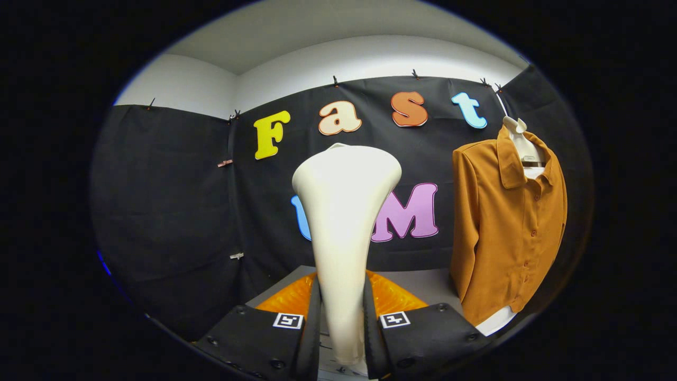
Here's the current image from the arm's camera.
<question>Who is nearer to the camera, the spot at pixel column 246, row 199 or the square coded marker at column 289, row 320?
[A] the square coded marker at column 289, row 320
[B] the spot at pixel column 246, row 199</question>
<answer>A</answer>
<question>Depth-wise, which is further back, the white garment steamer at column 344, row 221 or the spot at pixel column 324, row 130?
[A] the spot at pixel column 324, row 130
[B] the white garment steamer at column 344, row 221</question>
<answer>A</answer>
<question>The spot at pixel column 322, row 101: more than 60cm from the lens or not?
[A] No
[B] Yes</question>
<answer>B</answer>
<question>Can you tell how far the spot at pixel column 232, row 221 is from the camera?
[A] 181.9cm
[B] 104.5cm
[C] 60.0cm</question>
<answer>B</answer>
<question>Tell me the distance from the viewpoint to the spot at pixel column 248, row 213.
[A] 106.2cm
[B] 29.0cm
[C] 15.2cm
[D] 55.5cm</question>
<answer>A</answer>
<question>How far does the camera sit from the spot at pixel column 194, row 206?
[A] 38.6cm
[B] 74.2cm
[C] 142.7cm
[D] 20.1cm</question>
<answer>B</answer>
